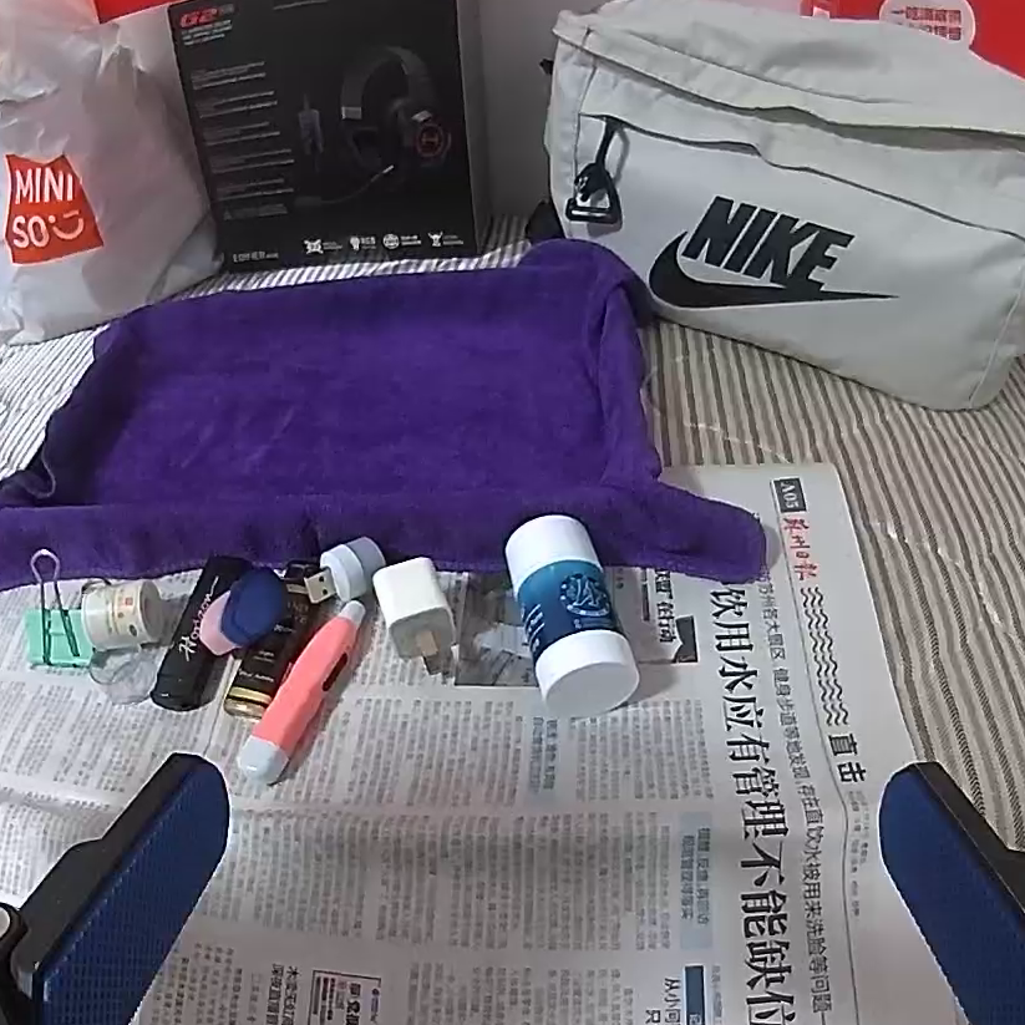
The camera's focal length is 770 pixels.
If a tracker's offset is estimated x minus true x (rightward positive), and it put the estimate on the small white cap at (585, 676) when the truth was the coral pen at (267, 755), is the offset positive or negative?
positive
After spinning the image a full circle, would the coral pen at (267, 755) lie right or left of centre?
left
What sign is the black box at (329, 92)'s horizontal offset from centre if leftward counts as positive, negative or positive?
positive
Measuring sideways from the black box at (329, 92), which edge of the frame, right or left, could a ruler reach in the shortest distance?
left
